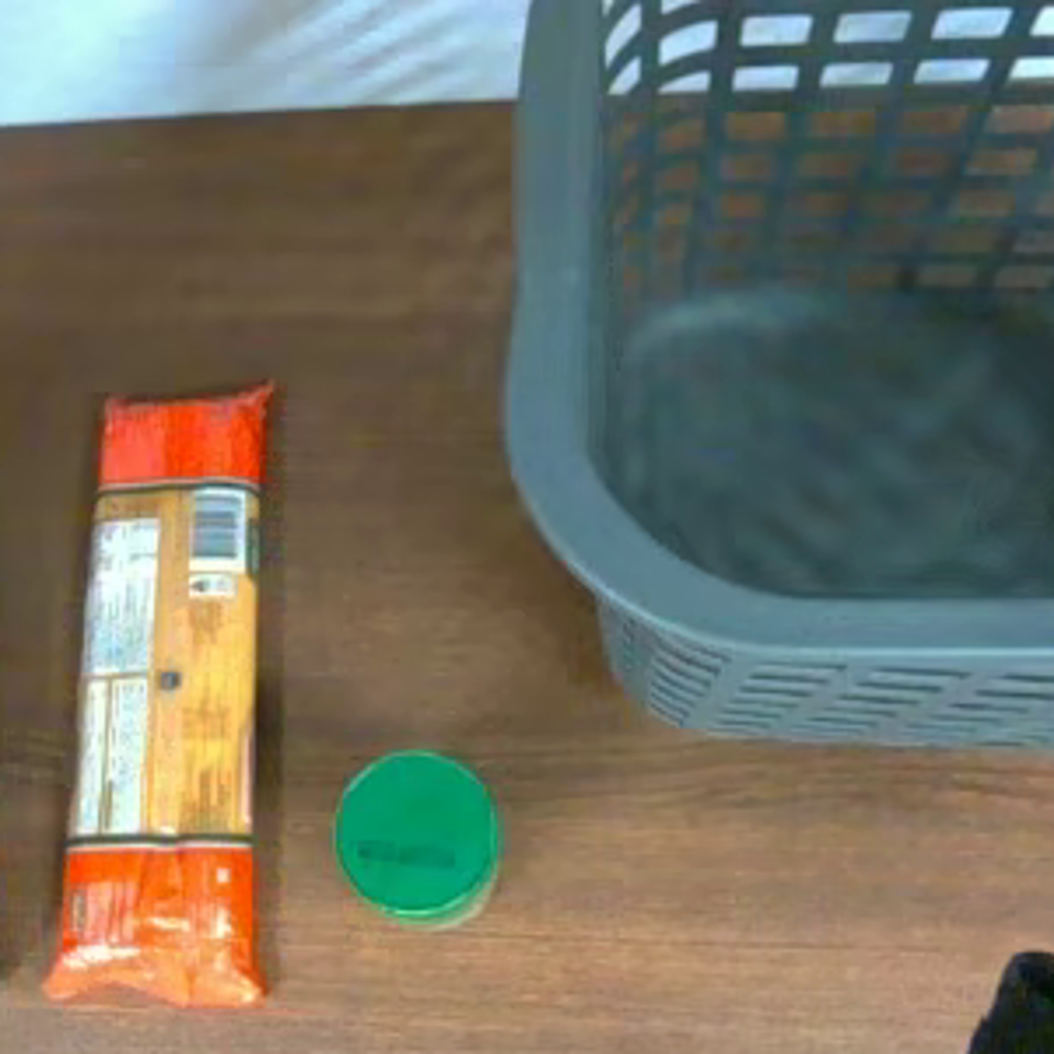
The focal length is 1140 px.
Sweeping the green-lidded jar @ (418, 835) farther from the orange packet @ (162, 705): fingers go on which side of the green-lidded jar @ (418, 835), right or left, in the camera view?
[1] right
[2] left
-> [2]
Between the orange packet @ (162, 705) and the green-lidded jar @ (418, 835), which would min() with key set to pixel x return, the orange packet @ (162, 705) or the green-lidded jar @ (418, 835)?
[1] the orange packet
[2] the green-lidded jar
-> [1]
